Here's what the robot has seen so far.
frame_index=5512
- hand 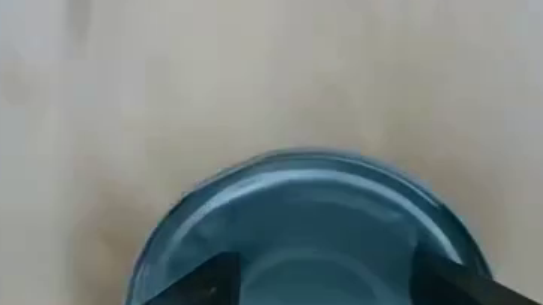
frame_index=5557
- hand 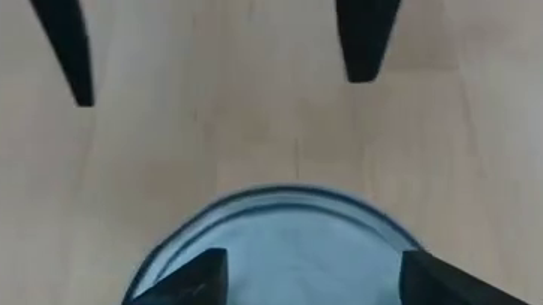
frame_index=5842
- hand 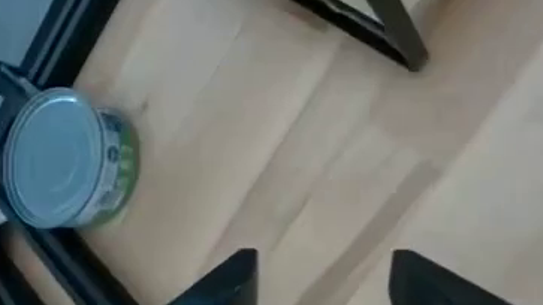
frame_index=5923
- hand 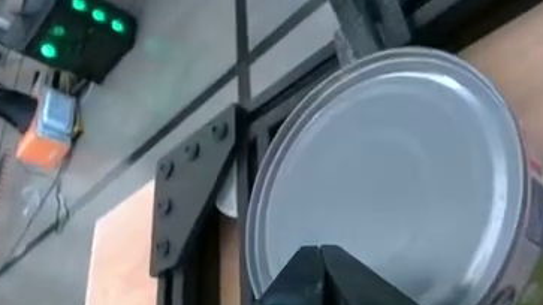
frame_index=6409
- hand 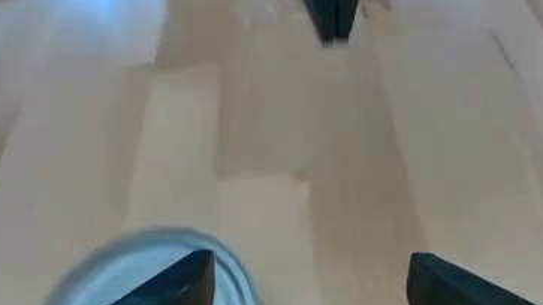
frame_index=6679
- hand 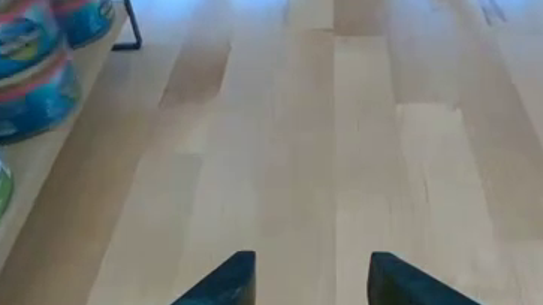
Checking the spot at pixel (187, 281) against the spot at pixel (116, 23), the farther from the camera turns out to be the spot at pixel (116, 23).
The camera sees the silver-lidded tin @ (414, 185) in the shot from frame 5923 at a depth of 10.8 cm.
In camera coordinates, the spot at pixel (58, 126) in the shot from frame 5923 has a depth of 288.9 cm.
